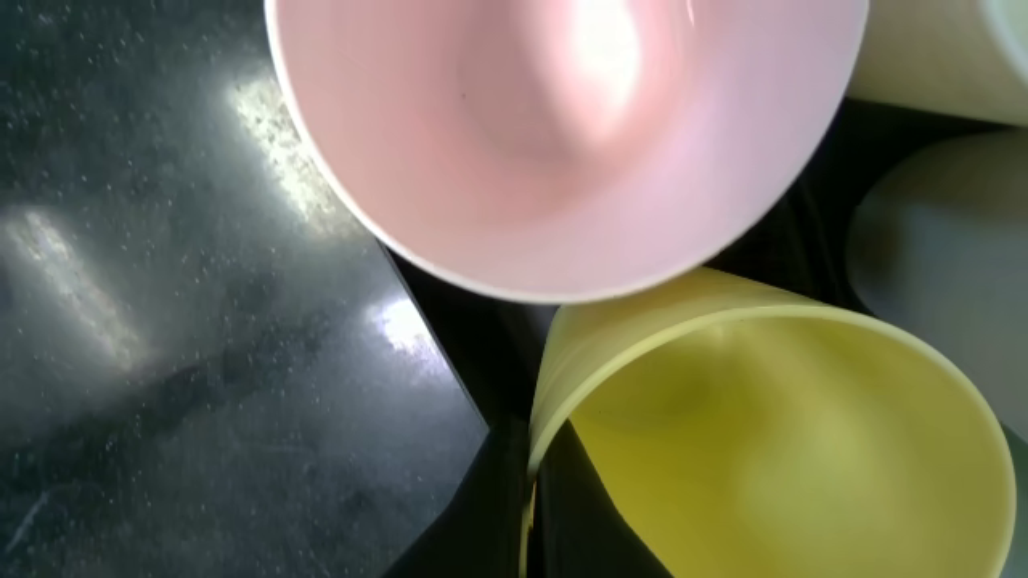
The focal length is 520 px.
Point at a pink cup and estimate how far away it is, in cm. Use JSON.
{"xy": [558, 142], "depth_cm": 13.9}
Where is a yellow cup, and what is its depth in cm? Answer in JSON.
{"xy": [794, 442], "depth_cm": 12.0}
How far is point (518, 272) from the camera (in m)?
0.075
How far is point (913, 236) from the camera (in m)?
0.131
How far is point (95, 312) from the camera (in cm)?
17.0
